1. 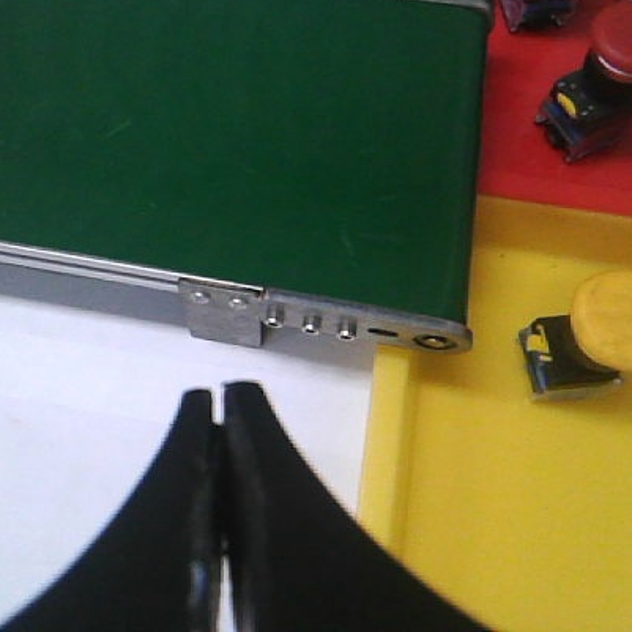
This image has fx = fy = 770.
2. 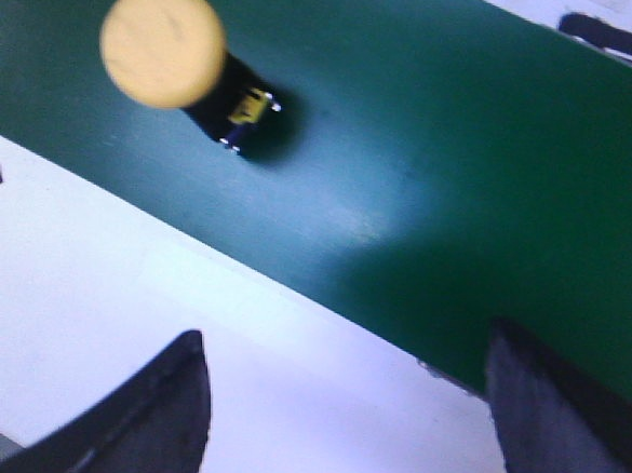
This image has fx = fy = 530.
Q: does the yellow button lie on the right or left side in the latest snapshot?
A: left
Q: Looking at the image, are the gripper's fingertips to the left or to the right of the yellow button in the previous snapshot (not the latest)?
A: left
